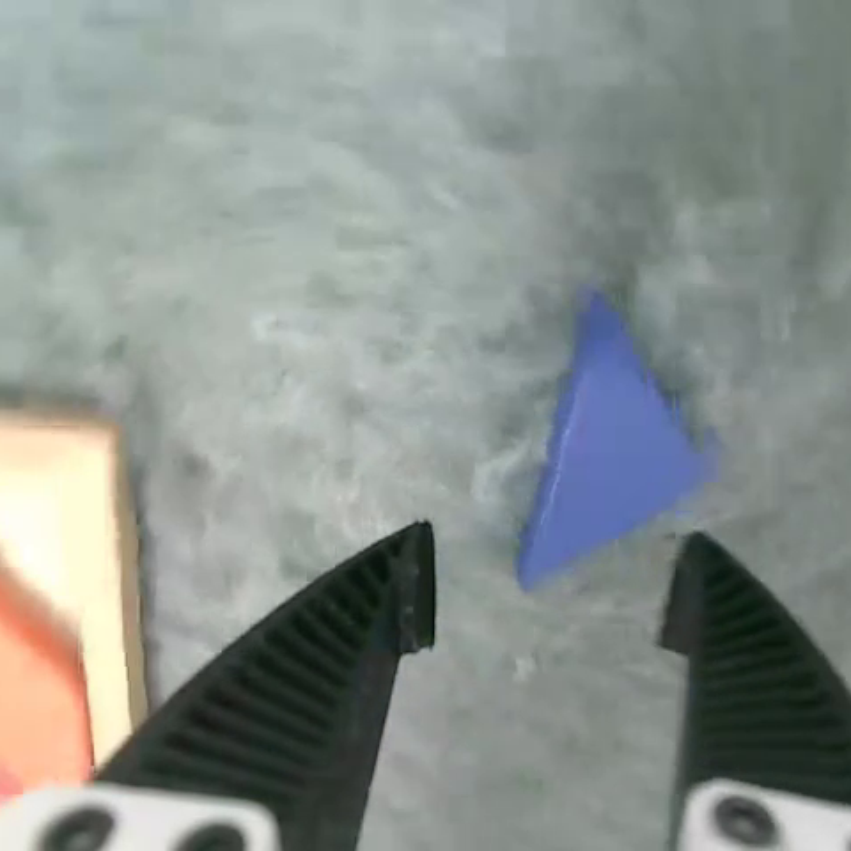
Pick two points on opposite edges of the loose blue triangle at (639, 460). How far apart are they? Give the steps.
Physical size ≈ 3.4 cm
Endpoints: (551, 437), (704, 477)
Apparent size = √((704 - 551)² + (477 - 437)²) = 158 px
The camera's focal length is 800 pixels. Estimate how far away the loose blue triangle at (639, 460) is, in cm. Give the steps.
Depth = focal length × physical size / apparent size = 800 × 3.4 / 158 = 17.2 cm
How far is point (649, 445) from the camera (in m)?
0.164
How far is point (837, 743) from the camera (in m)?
0.086
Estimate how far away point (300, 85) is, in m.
0.148
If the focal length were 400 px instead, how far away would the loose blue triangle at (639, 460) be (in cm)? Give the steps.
Depth = focal length × physical size / apparent size = 400 × 3.4 / 158 = 8.6 cm
